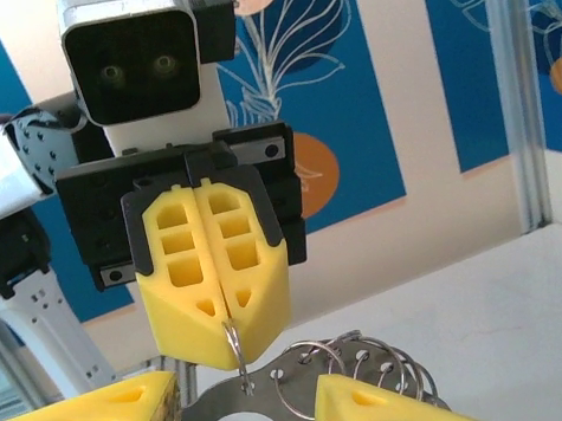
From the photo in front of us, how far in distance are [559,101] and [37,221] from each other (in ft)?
2.636

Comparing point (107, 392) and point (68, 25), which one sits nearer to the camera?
point (107, 392)

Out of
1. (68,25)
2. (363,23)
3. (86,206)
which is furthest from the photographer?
(363,23)

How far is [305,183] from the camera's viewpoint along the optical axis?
0.833 metres

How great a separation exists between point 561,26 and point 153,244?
799mm

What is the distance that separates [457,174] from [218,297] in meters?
0.829

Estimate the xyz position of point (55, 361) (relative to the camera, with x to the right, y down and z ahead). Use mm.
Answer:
(-242, 162, 473)

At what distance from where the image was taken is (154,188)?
167 millimetres

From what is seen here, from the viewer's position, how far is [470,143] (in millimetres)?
876

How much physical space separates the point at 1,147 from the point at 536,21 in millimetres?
800

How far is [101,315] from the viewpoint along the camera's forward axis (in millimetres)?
826

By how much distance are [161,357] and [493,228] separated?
69.1 centimetres

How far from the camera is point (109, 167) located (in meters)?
0.176

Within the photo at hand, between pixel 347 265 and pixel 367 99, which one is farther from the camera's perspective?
pixel 347 265

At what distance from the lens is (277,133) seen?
0.677 feet

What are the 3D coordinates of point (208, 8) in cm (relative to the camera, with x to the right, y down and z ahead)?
(-2.4, -6.8, 15.6)

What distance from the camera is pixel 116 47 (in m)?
0.144

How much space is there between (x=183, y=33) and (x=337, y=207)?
72.2cm

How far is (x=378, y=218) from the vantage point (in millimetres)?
881

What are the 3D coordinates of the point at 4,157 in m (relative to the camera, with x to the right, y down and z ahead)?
(-0.202, -0.039, 0.324)

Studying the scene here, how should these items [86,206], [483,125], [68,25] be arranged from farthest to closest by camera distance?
[483,125] → [86,206] → [68,25]

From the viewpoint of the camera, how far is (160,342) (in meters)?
0.150

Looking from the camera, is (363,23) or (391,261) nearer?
(363,23)
